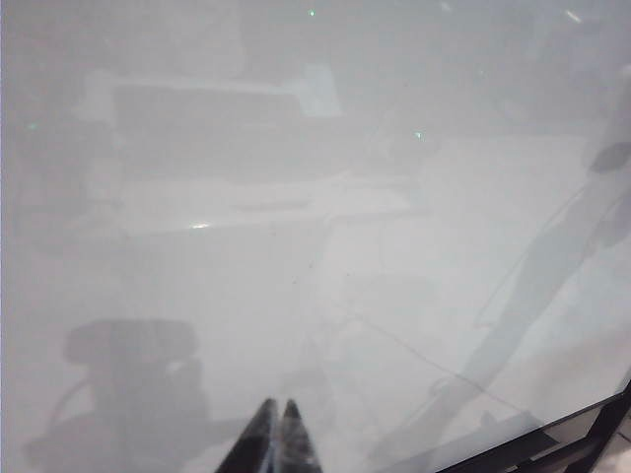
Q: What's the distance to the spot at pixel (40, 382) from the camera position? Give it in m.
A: 0.301 m
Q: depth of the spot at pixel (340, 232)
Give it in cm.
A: 35.9 cm
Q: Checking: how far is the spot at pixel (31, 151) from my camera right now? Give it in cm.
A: 23.6 cm
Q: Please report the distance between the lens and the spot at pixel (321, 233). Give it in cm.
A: 35.1 cm
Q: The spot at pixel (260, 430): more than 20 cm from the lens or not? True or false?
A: false
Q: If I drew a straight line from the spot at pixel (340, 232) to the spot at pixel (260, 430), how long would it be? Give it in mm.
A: 278 mm
